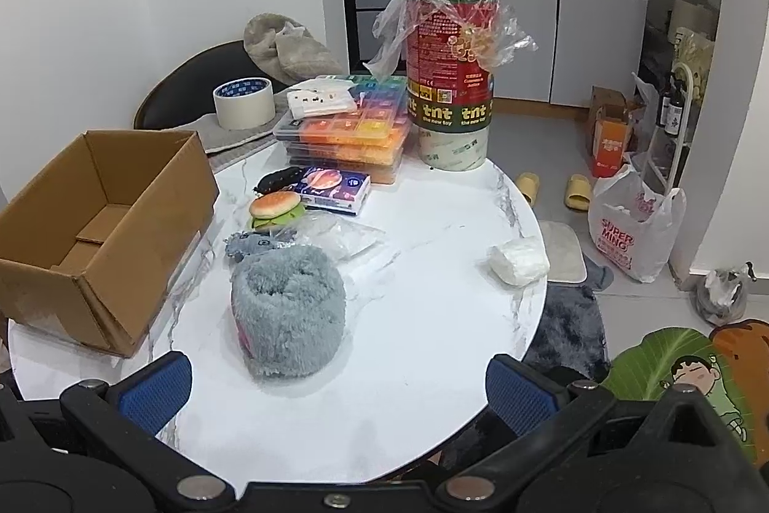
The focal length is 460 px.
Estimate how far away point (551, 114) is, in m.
2.142
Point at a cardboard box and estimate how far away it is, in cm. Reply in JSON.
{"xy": [152, 190], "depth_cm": 34.7}
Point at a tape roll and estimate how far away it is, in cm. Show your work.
Position in the image: (244, 101)
Endpoints: (215, 108), (273, 98)
Apparent span = √((273 - 215)² + (108 - 98)²) = 59 px
Actual span ≈ 8.2 cm
Depth = focal length × actual span / apparent span = 460 × 8.2 / 59 = 63.9 cm
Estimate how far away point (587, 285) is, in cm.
127.1
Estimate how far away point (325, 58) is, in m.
0.942
